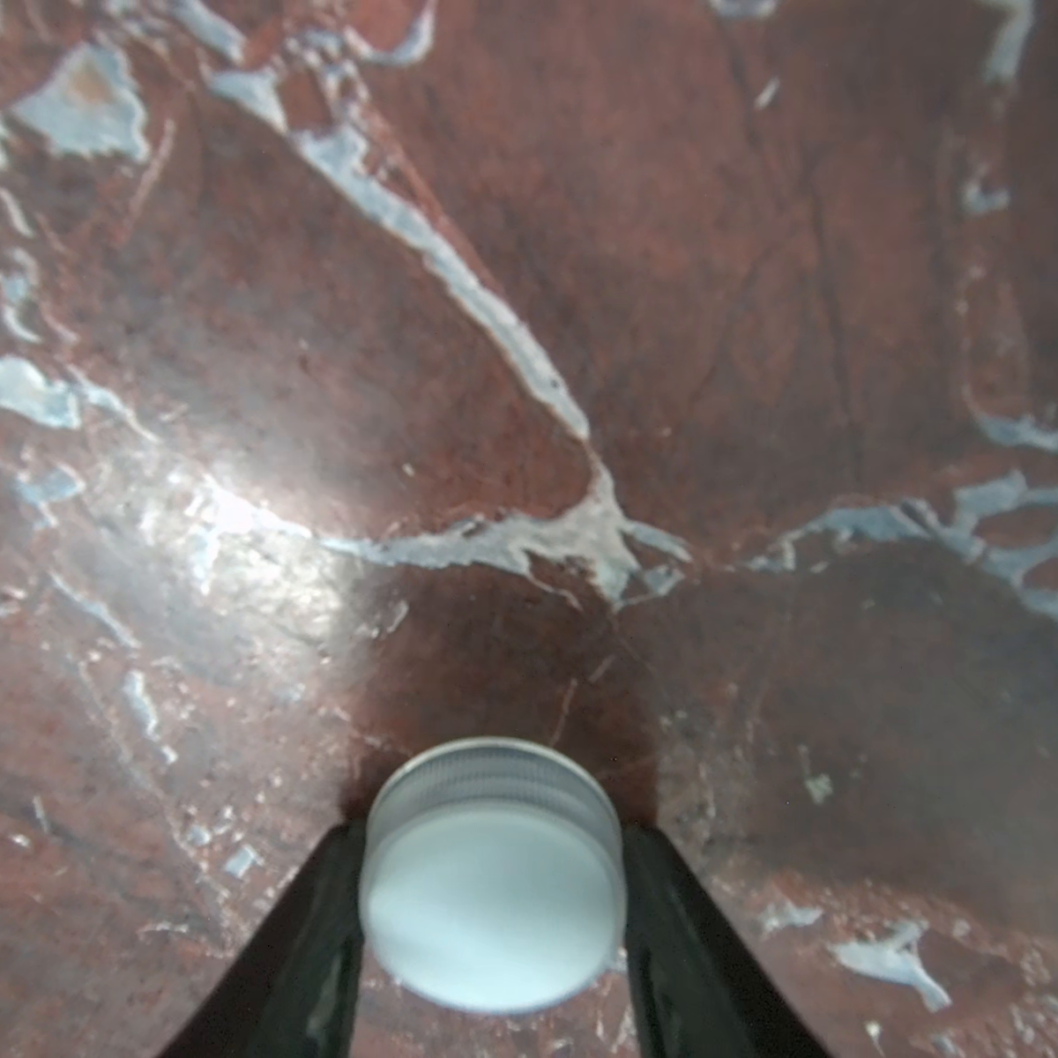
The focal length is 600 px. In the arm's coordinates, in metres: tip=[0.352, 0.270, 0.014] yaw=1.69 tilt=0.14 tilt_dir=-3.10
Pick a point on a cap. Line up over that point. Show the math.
Cap: at (493, 904)
Spot straight below the gripper: (492, 859)
Gap right in the picture ≈ 0.000 m
Gap up in the picture ≈ 0.004 m
Picture right, in the arm's axes = (cos(yaw), sin(yaw)) = (cos(1.69), sin(1.69)) = (-0.119, 0.993)
Picture up, in the arm's axes = (-sin(yaw), cos(yaw)) = (-0.993, -0.119)
Move = gap right * picture right + gap up * picture up = 0.000 * (-0.119, 0.993) + 0.004 * (-0.993, -0.119) = (-0.004, 0.000) m
New position = tip + move = (0.352, 0.270) + (-0.004, 0.000) = (0.348, 0.270) m
Distance to move = sqrt((-0.004)^2 + 0.000^2) = 0.004 m
Lined up already (within 0.02 m)? 0.004 < 0.02, so yes
